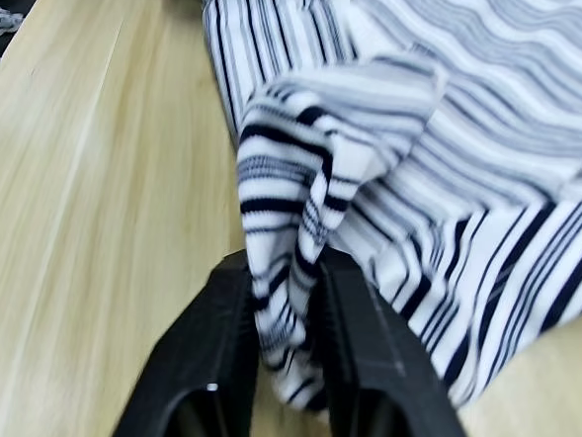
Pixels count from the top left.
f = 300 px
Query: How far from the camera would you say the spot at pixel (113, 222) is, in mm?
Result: 140
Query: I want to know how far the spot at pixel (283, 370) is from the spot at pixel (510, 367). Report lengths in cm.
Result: 7.1
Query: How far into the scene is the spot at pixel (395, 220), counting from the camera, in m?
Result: 0.108
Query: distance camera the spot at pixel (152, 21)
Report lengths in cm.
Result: 22.5
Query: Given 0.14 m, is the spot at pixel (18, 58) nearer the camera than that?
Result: no
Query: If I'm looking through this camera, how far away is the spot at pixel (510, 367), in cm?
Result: 9.0
